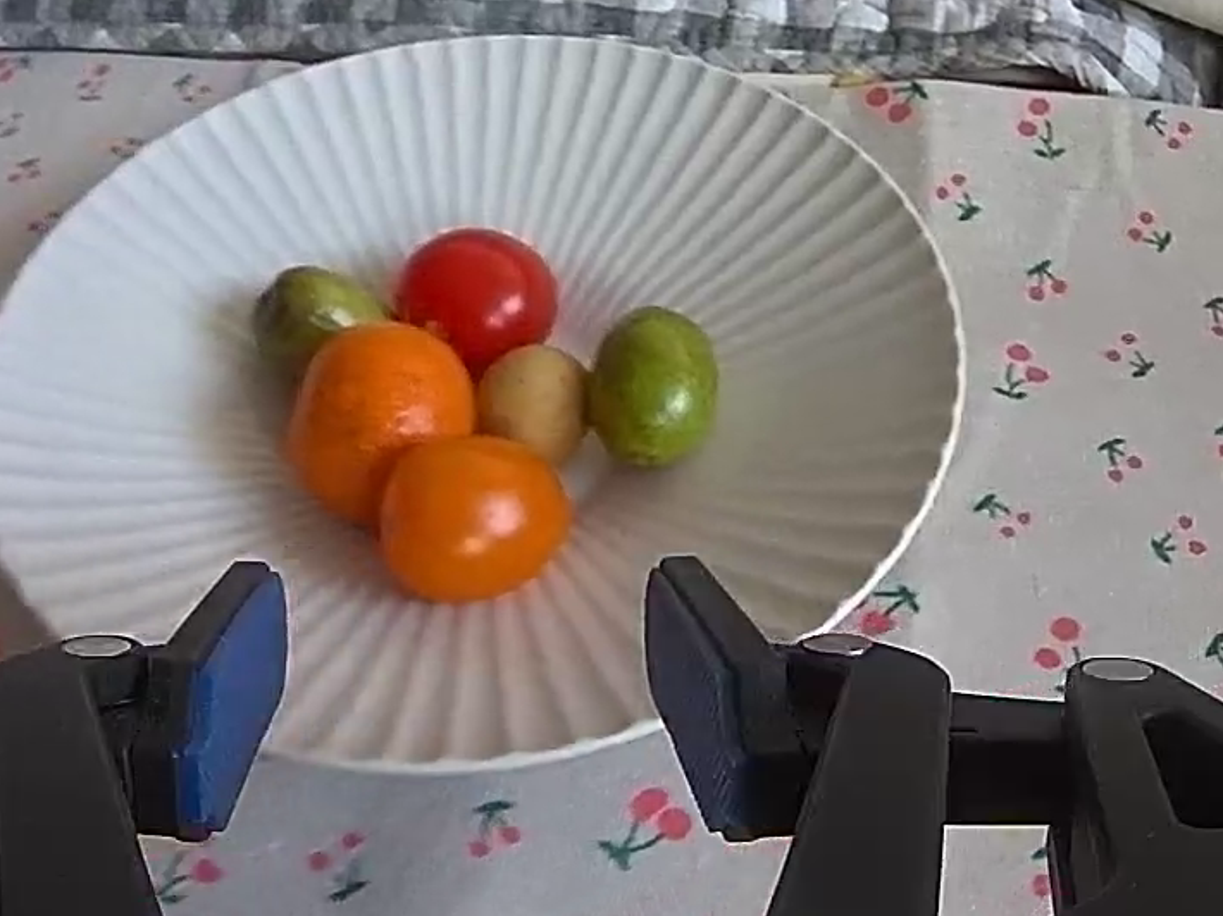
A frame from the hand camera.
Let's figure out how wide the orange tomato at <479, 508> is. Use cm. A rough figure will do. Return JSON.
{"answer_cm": 4}
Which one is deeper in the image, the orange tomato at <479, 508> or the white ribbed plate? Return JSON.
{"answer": "white ribbed plate"}
